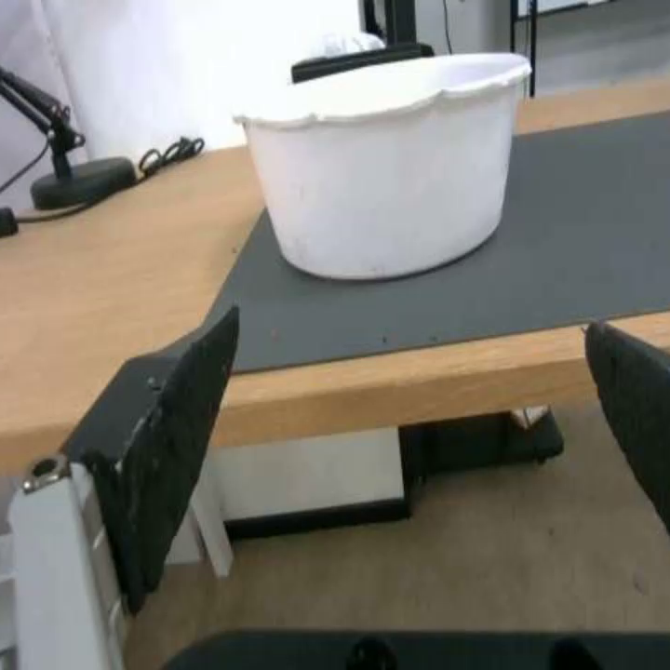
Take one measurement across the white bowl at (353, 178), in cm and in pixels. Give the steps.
Physical span ≈ 17.6 cm
Endpoints: (265, 199), (510, 141)
Span in the image = sqrt((510 - 265)^2 + (199 - 141)^2) = 252 px
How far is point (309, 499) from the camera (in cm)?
117.5
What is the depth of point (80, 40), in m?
0.794
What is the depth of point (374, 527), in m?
1.181
